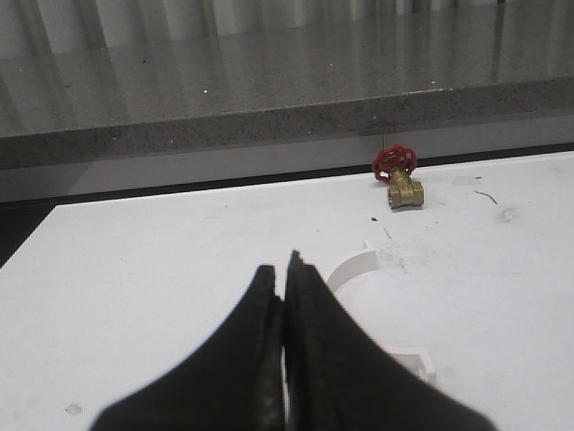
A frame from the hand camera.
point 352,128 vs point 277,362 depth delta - 45.6 centimetres
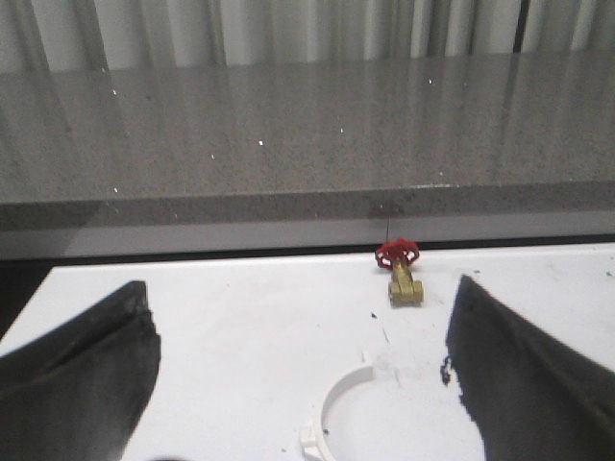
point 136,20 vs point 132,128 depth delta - 30.9 centimetres
